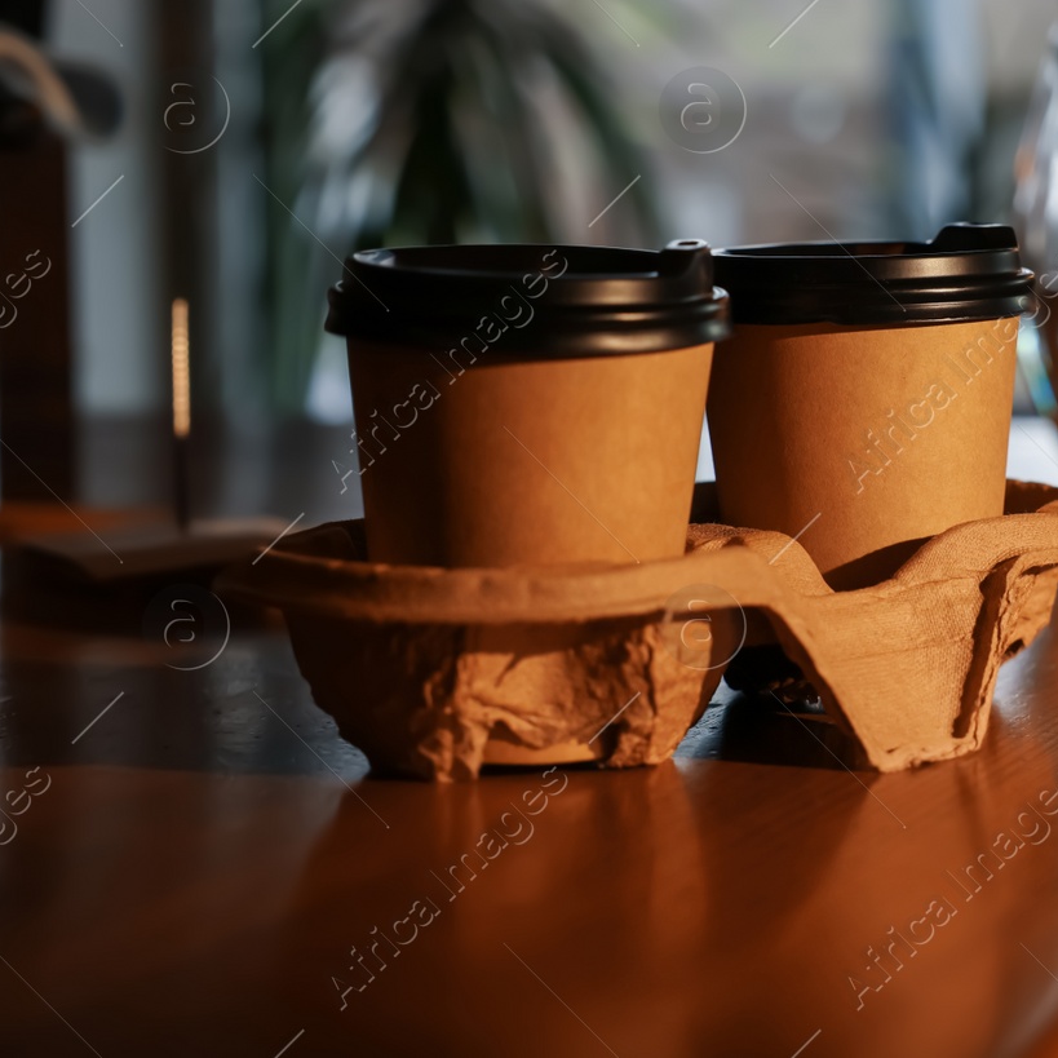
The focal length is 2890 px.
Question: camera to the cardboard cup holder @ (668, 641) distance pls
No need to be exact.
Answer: 642mm from the camera.

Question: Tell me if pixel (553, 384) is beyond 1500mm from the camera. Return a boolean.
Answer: false

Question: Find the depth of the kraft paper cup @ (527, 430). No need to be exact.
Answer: The camera is 621mm from the kraft paper cup @ (527, 430).

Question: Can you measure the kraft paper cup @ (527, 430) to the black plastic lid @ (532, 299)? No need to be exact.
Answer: approx 30mm

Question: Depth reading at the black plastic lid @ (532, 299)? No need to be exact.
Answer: The depth is 612mm.

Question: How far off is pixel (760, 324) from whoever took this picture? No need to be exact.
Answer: That's 688mm.

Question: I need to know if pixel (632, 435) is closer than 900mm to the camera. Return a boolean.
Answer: true

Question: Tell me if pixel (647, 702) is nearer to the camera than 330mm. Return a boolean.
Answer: false

